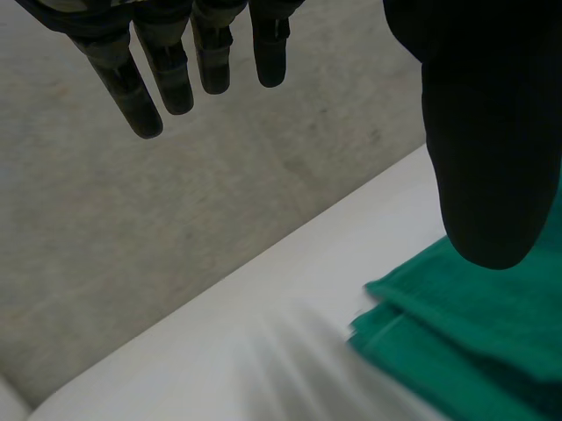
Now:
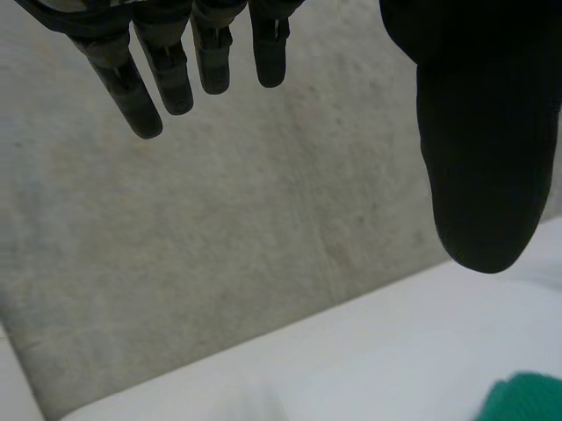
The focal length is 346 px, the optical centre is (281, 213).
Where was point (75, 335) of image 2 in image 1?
[36, 311]
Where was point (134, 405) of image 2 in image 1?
[118, 364]
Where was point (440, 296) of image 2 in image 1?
[407, 179]
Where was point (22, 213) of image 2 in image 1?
out of view
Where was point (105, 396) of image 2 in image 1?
[88, 368]
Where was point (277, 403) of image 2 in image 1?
[261, 311]
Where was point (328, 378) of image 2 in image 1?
[309, 274]
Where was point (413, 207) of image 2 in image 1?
[362, 105]
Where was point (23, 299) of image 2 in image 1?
out of view
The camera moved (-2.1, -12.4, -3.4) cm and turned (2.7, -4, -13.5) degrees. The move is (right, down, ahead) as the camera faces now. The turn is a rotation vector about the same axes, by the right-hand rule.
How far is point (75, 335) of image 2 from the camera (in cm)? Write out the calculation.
Same point in image 1: (36, 311)
Lens distortion: small
With the camera's turn undone = (36, 311) rotated by (-2.7, 4, 13.5) degrees = (51, 268)
Disparity in y = 268 - 335 = -67 px
Pixels from centre = 268 - 213 = 55 px
Depth = (focal length · move down - pixels from centre · move ahead) / disparity = (346 · (-12.4) - 55 · (-3.4)) / (-67) = (-4290.4 - (-187)) / (-67) = -4103.4 / (-67) = 61.2 cm
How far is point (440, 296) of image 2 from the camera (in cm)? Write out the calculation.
Same point in image 1: (407, 179)
Lens distortion: small
With the camera's turn undone = (407, 179) rotated by (-2.7, 4, 13.5) degrees = (437, 229)
Disparity in y = 229 - 296 = -67 px
Pixels from centre = 229 - 213 = 16 px
Depth = (focal length · move down - pixels from centre · move ahead) / disparity = (346 · (-12.4) - 16 · (-3.4)) / (-67) = (-4290.4 - (-54.4)) / (-67) = -4236 / (-67) = 63.2 cm
